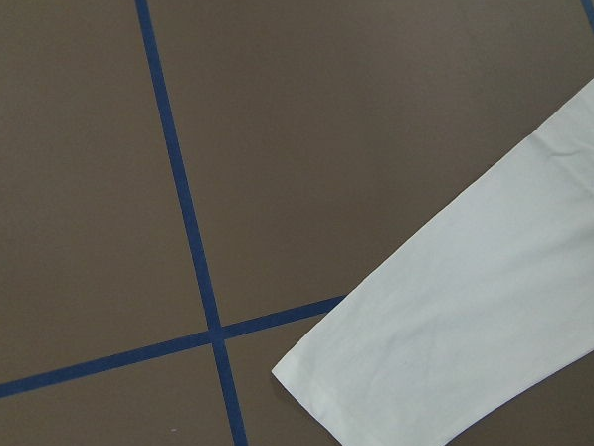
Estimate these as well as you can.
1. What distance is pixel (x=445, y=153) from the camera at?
39.3 cm
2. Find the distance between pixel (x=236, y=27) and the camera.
40.0 cm
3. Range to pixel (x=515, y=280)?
37.6 cm
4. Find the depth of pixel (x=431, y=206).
38.3 cm
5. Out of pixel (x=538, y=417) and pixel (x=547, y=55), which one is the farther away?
pixel (x=547, y=55)
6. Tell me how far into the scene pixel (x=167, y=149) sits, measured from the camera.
37.5 cm
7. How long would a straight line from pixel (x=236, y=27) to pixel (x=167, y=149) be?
12.3 cm
